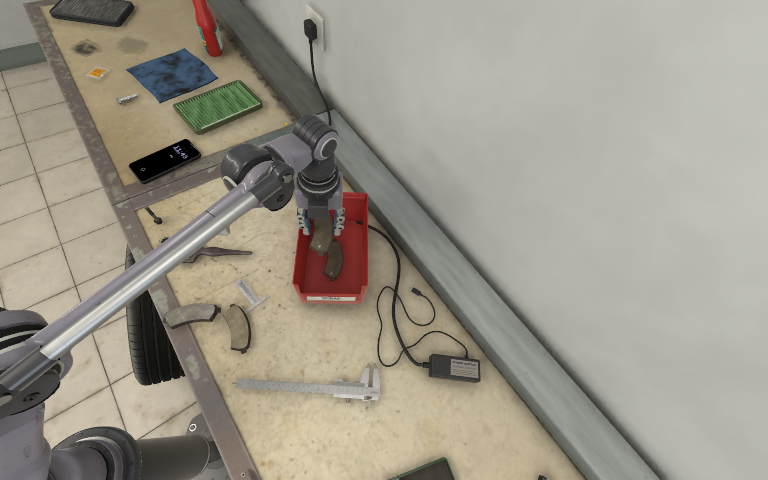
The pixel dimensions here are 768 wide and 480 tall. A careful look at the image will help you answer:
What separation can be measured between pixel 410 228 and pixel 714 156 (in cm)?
56.6

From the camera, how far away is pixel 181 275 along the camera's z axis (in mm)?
750

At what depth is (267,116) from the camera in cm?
102.4

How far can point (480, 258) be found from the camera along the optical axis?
0.785m

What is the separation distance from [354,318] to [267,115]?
0.701 meters

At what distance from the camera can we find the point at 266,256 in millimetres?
798

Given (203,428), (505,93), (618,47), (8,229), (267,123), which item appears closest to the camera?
(618,47)

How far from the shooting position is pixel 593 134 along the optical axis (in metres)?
0.440

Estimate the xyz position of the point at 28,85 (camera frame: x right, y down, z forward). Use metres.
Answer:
(-2.320, -1.008, 2.130)

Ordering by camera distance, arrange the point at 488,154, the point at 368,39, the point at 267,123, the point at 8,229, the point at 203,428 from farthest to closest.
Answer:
the point at 8,229, the point at 203,428, the point at 267,123, the point at 368,39, the point at 488,154

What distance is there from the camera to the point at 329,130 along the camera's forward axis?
0.429 meters

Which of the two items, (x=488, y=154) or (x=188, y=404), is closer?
(x=488, y=154)

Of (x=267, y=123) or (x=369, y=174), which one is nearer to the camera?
(x=369, y=174)

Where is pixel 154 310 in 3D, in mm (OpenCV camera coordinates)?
(-737, 226, 1048)

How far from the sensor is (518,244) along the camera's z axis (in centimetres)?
65.7

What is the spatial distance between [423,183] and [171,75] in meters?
0.905

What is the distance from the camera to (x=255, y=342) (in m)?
0.700

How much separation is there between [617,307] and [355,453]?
0.539 metres

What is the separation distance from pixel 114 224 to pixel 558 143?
6.929 ft

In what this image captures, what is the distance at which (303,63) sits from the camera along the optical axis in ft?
3.510

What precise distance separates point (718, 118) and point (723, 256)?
0.164m

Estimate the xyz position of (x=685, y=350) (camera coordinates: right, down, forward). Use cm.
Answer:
(44.3, 16.2, 47.9)

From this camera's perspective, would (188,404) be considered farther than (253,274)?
Yes
